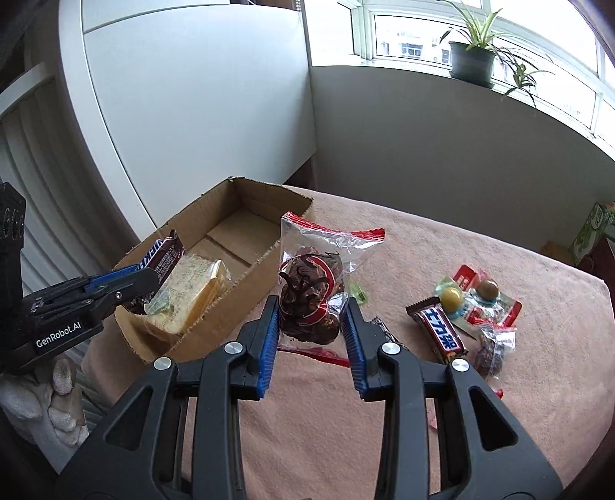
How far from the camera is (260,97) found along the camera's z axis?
0.479 metres

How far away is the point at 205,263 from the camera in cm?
25.1

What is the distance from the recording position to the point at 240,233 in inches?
13.41

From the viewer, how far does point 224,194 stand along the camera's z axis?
353 mm

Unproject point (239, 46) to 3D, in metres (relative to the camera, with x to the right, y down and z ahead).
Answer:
(-0.146, -0.413, 0.356)

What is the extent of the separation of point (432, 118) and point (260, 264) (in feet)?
2.131

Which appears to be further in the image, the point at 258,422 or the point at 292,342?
the point at 258,422

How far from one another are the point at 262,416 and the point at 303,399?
0.042 m

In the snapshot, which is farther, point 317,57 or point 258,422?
point 317,57

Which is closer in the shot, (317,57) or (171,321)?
(171,321)

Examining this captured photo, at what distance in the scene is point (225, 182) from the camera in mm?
346

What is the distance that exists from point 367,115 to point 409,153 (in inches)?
7.06

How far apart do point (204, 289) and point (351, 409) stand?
0.190m

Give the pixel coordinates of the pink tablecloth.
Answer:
(541,391)

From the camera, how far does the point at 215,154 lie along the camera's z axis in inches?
16.66

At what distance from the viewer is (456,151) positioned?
0.579 meters

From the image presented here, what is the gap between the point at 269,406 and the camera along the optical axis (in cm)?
17.6

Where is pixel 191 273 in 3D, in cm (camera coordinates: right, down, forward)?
(-13.1, 3.5, 24.0)

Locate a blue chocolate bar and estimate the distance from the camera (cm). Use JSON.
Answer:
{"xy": [438, 333], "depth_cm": 19.4}
